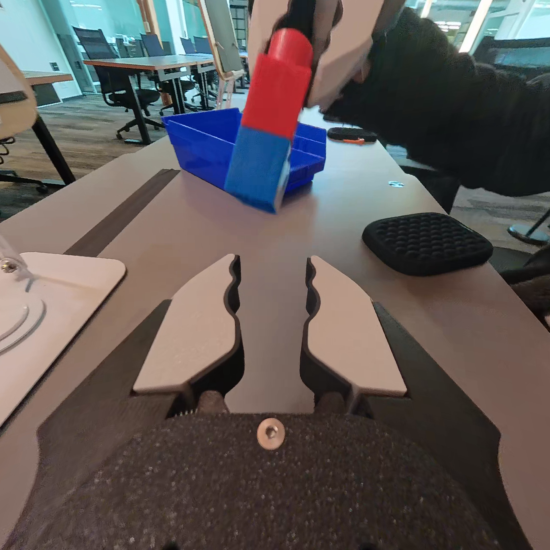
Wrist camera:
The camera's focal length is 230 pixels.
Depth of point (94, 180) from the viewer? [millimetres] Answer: 489 millimetres
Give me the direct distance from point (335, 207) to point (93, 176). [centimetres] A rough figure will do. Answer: 52 centimetres
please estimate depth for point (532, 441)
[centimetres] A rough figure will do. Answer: 18 centimetres
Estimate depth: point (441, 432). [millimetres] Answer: 54 millimetres
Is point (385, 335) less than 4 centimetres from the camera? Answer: No
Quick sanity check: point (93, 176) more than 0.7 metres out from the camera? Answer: No
